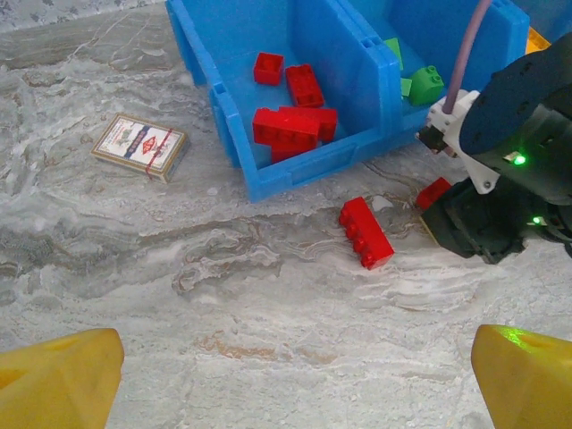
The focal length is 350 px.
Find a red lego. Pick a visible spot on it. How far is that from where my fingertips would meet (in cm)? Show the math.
Where the fingertips would meet: pixel (295, 347), depth ≈ 9.3 cm
Red lego: pixel (372, 245), depth ≈ 32.0 cm
Ahead = object depth − fingertip depth = 32.0 − 9.3 = 22.7 cm
Right of the fingertips ≈ 7.3 cm
Down from the fingertips ≈ -0.8 cm
Straight-line distance = √(ahead² + right² + down²) = √(22.7² + 7.3² + (-0.8)²) = 23.9 cm
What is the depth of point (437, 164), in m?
0.397
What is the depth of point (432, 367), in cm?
30.3
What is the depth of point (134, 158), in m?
0.370
